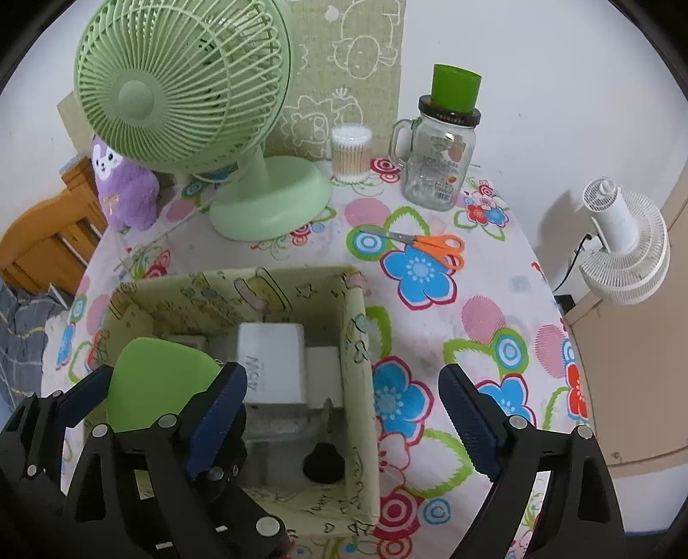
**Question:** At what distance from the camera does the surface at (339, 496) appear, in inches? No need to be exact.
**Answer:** Around 5 inches.

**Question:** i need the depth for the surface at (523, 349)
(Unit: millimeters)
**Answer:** Somewhere near 224 millimeters.

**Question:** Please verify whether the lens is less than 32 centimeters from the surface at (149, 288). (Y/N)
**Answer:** Y.

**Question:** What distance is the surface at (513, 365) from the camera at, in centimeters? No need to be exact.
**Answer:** Approximately 22 centimeters.

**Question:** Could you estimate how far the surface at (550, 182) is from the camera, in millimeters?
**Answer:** About 428 millimeters.

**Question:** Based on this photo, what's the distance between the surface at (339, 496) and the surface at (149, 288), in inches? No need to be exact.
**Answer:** About 8 inches, straight-line.

